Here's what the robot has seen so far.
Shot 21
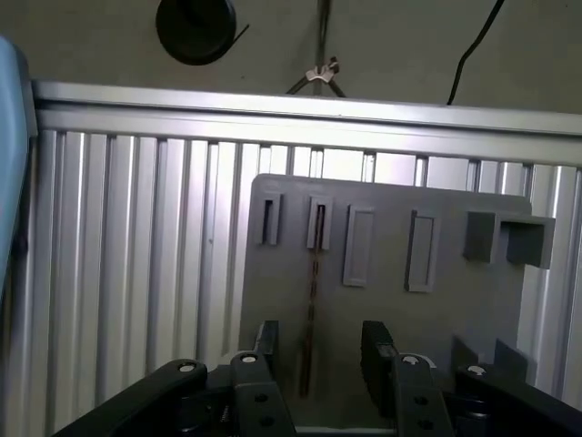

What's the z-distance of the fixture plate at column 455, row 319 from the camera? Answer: 26.5 cm
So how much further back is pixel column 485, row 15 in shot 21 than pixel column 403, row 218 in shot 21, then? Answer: 74.9 cm
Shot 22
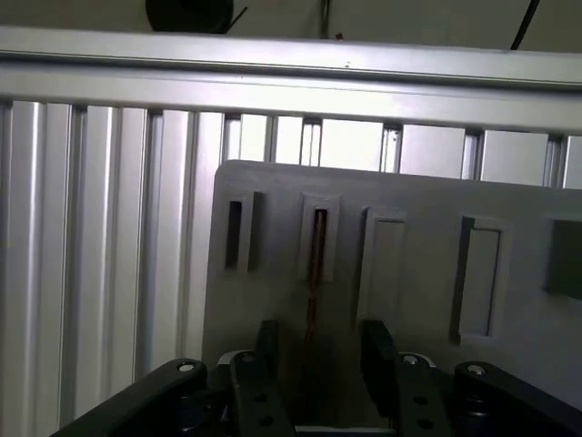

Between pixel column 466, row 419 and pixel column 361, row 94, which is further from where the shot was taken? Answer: pixel column 361, row 94
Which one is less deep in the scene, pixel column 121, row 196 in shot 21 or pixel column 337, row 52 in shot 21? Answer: pixel column 121, row 196 in shot 21
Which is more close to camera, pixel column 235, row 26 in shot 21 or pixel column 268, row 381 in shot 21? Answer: pixel column 268, row 381 in shot 21
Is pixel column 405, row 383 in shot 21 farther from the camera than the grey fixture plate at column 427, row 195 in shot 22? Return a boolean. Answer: false
